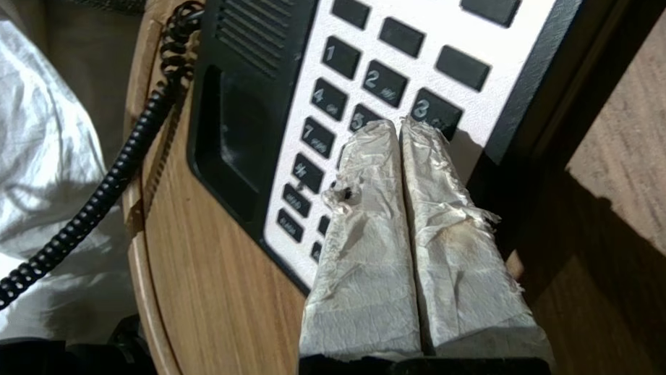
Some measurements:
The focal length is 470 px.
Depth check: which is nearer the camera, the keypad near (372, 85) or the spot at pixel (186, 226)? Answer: the keypad near (372, 85)
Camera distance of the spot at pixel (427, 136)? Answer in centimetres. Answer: 10.7 centimetres
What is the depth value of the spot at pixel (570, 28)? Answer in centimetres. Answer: 10.2 centimetres
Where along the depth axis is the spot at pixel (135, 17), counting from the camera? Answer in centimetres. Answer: 46.5 centimetres
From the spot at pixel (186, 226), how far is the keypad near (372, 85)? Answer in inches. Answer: 8.1 inches
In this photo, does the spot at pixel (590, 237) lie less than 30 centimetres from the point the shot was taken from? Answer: yes
